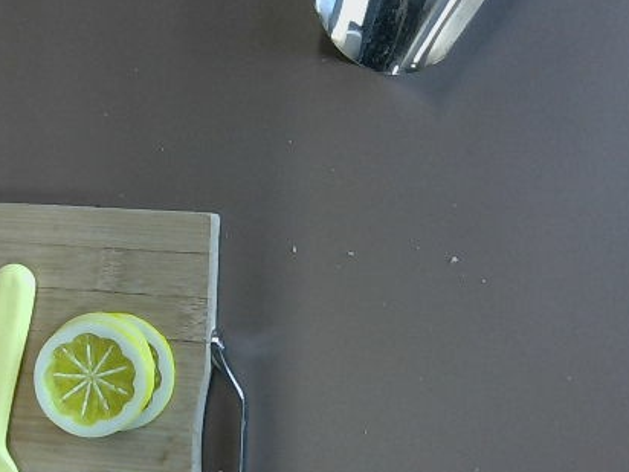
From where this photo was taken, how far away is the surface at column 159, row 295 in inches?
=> 13.9 inches
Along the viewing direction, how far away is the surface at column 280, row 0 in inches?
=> 14.3 inches
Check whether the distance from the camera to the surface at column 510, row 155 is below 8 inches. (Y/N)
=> N
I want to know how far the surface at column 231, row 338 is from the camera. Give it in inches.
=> 14.5 inches
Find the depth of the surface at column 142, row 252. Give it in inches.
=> 14.0 inches
